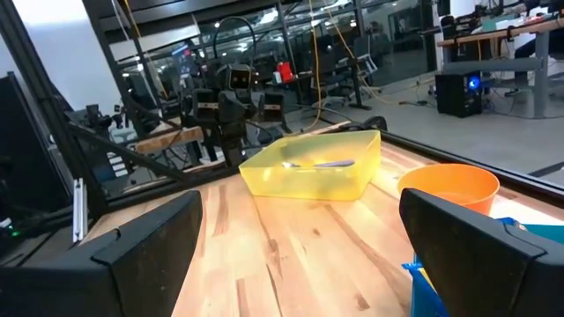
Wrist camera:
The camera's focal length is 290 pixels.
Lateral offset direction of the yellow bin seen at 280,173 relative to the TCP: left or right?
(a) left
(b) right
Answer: (a)
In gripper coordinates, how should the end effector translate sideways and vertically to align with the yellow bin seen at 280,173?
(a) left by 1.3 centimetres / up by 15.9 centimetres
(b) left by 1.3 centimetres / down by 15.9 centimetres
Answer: (b)
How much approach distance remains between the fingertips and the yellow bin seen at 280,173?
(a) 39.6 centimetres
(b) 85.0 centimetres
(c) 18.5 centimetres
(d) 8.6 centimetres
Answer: (a)
